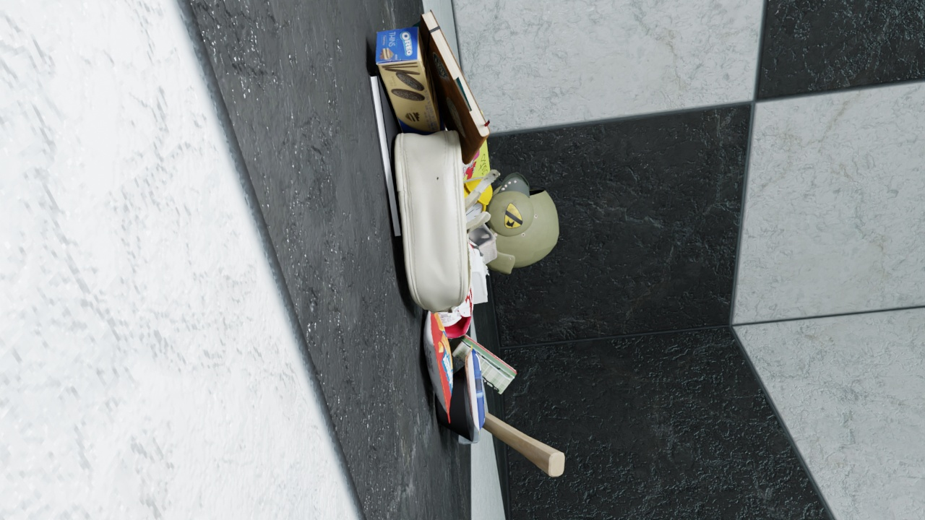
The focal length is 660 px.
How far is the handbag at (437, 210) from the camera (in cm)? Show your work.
Opposite edges: (428, 134), (439, 312)
True size ≈ 24.3 cm
Apparent size = √((439 − 428)² + (312 − 134)²) = 178 px
Distance = focal length × true size / apparent size = 660 × 24.3 / 178 = 90.1 cm
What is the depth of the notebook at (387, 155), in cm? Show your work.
Opposite edges: (375, 75), (398, 237)
True size ≈ 22.3 cm
Apparent size = √((398 − 375)² + (237 − 75)²) = 164 px
Distance = focal length × true size / apparent size = 660 × 22.3 / 164 = 89.7 cm
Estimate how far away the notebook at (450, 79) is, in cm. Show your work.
Opposite edges: (418, 29), (479, 150)
True size ≈ 18.1 cm
Apparent size = √((479 − 418)² + (150 − 29)²) = 136 px
Distance = focal length × true size / apparent size = 660 × 18.1 / 136 = 87.8 cm
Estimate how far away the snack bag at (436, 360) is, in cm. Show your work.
Opposite edges: (429, 311), (450, 422)
True size ≈ 17.3 cm
Apparent size = √((450 − 429)² + (422 − 311)²) = 113 px
Distance = focal length × true size / apparent size = 660 × 17.3 / 113 = 101.0 cm
